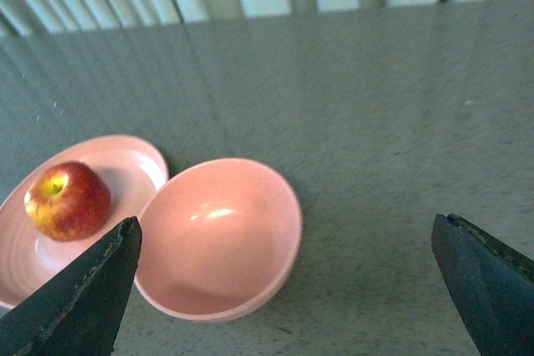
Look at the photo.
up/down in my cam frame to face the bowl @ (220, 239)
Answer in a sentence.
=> Aiming the end effector at the bowl requires, in the camera image, a move down.
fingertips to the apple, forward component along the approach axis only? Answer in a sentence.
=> The along-axis distance from the fingertips to the apple works out to 18.3 cm.
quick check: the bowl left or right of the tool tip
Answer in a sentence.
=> Measured against the claw, the bowl lies left.
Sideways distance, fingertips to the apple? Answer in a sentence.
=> Seen from the wrist camera, the apple is offset from the fingertips by 17.4 cm left.
